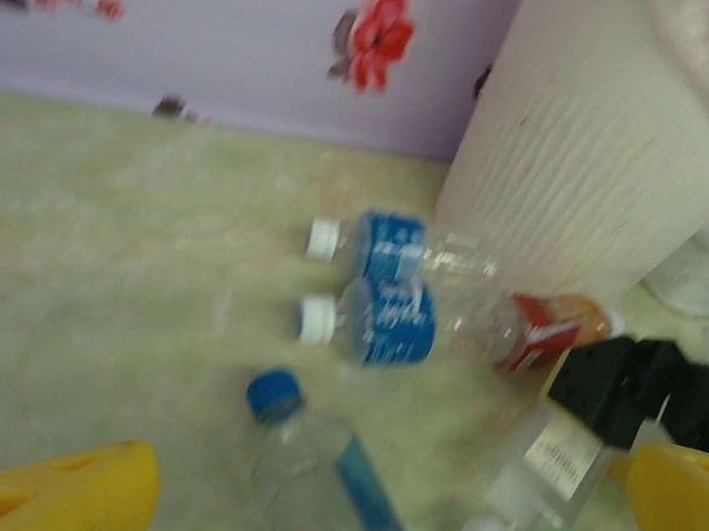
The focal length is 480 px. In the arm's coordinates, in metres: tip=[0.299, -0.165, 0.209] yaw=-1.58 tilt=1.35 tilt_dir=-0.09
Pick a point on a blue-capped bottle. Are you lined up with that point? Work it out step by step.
Blue-capped bottle: at (292, 453)
Going straight down, the gripper lands: below the image
Error right in the image ≈ -0.001 m
Error up in the image ≈ 0.071 m
Image right, in the arm's axes = (cos(yaw), sin(yaw)) = (cos(-1.58), sin(-1.58)) = (-0.009, -1.000)
Image up, in the arm's axes = (-sin(yaw), cos(yaw)) = (1.000, -0.009)
Move = error right · image right + error up · image up = -0.001 · (-0.009, -1.000) + 0.071 · (1.000, -0.009) = (0.071, 0.000) m
New position = tip + move = (0.299, -0.165) + (0.071, 0.000) = (0.370, -0.165) m
Distance to move = √(0.071² + 0.000²) = 0.071 m
Lined up (within 0.02 m)? 0.071 ≥ 0.02, so no
